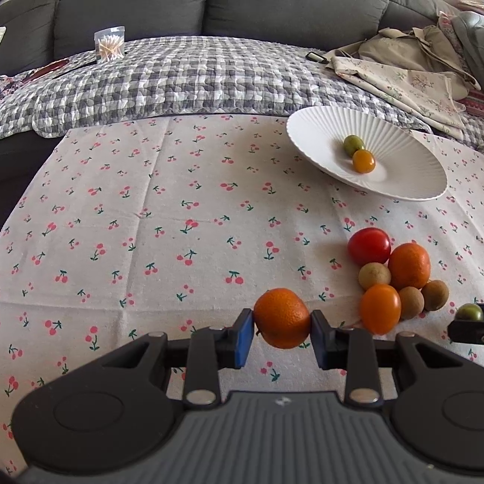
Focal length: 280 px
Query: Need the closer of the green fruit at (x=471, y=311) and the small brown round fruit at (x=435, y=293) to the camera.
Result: The green fruit
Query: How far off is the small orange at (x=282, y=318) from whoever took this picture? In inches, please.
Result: 5.4 inches
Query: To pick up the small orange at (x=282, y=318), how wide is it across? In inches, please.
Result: 1.1 inches
